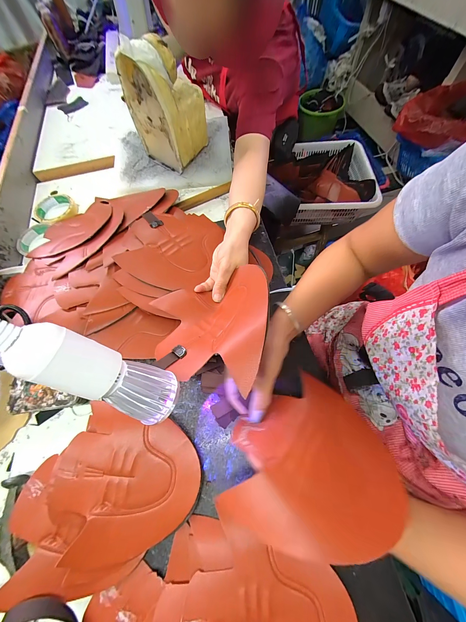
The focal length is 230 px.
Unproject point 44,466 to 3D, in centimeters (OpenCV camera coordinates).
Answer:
(-25.9, 21.3, 31.8)

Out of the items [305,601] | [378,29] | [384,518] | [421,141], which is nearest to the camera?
[384,518]

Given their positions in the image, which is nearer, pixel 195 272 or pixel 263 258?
pixel 195 272

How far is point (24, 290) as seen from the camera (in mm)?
433

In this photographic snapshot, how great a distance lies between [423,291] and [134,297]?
0.386 meters

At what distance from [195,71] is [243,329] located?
0.793m

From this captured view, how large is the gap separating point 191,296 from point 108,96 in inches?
32.73

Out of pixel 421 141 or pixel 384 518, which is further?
pixel 421 141

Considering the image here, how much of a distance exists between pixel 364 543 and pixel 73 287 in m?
0.500

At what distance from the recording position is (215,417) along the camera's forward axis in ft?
1.119

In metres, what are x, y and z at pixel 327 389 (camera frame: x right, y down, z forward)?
(0.126, 0.104, 0.309)

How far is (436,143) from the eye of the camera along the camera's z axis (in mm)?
1037

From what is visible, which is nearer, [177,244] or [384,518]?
[384,518]

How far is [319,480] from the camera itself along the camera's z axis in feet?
0.768

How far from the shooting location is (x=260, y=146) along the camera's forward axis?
47.3 centimetres

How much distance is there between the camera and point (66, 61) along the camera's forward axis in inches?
33.71

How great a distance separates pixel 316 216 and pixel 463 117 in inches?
32.31

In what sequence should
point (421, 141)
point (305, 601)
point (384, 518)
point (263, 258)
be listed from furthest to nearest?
point (421, 141) > point (263, 258) > point (305, 601) > point (384, 518)

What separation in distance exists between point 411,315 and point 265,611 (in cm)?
34.9

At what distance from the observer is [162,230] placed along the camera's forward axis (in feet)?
1.344

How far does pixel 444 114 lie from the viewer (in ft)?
3.221

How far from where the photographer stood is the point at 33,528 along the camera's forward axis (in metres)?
0.289

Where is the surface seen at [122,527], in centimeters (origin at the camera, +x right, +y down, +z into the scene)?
(-13.5, 26.4, 28.3)
